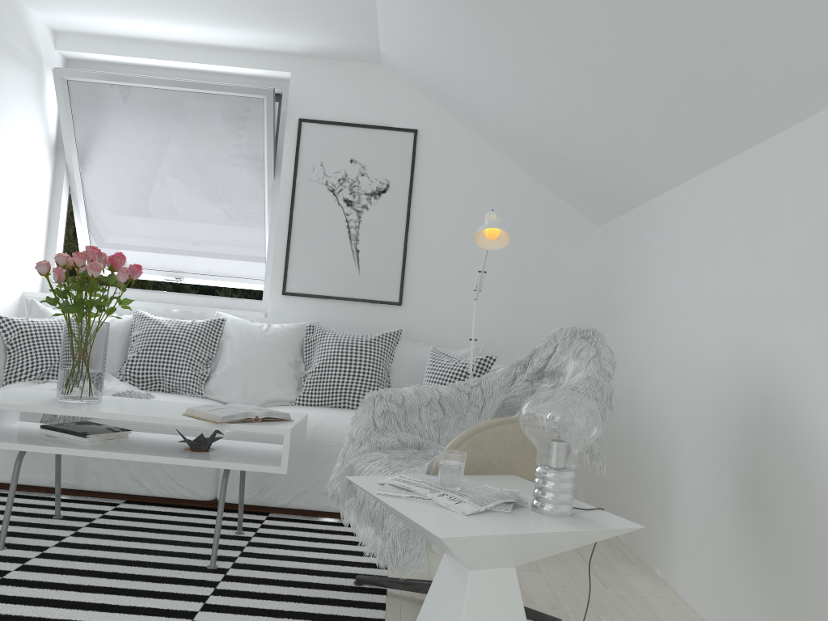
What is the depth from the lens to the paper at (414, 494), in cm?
170.7
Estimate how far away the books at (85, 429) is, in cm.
273.3
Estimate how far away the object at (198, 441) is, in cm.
272.1
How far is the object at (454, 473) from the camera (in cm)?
170.8
